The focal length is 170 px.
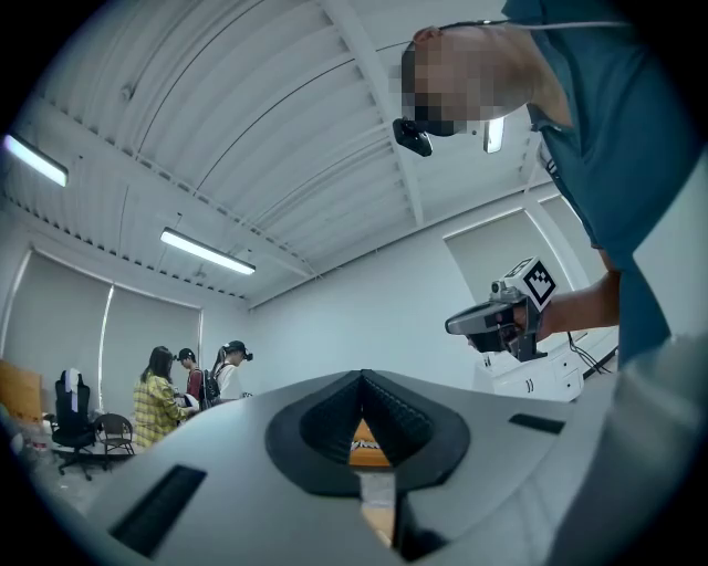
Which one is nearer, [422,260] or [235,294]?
[422,260]

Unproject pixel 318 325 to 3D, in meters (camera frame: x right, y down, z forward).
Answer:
(-0.640, 0.630, 2.597)

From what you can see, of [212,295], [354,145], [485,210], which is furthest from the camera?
[212,295]

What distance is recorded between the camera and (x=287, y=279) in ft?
9.601

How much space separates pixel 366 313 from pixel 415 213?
4.809 feet

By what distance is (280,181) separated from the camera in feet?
4.446

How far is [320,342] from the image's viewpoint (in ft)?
8.186

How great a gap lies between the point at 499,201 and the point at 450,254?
49.00 inches

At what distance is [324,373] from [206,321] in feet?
8.154

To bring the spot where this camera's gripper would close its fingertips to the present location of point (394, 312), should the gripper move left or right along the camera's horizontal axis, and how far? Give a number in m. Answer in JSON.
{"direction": "right", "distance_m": 0.474}

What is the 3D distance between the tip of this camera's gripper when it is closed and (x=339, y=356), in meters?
2.408

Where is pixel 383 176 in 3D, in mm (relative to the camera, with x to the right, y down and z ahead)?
(267, -1163, 1555)

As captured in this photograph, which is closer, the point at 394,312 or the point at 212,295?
the point at 394,312

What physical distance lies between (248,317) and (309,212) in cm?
291.4

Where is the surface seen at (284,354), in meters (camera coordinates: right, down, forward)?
(-1.308, 1.219, 2.726)

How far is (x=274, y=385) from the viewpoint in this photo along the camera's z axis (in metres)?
2.642

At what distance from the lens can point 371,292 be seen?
93.57 inches

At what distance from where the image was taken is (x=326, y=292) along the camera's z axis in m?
2.704

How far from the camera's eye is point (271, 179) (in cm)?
130.8

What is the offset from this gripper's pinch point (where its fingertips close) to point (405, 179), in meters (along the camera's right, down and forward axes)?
(0.480, -1.155, 1.395)

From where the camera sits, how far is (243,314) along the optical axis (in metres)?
3.266

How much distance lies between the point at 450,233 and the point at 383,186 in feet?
3.866

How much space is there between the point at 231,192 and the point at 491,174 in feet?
10.115

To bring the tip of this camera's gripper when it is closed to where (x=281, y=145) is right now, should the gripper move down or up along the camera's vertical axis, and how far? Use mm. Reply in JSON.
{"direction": "up", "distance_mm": 1218}

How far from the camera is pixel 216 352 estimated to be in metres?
2.485

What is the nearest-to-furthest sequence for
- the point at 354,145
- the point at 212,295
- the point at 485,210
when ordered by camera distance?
the point at 354,145, the point at 485,210, the point at 212,295

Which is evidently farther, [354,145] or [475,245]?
[475,245]
